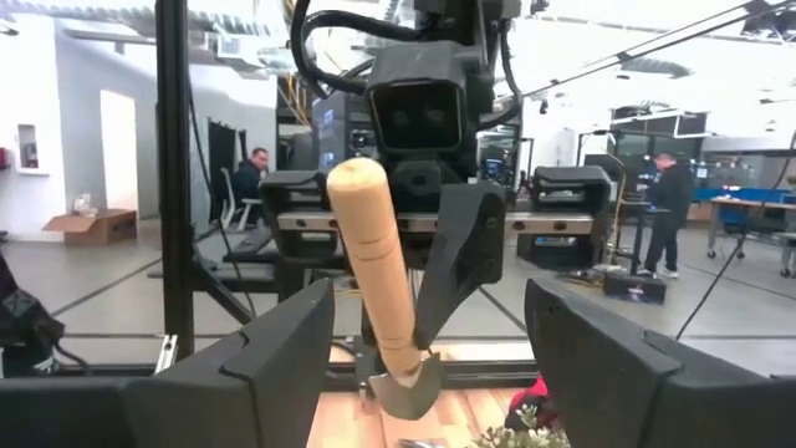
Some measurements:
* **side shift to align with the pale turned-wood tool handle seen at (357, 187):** 2.0 cm to the left
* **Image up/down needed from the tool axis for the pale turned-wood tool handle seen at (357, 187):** up
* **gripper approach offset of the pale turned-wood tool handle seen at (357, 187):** 0.7 cm
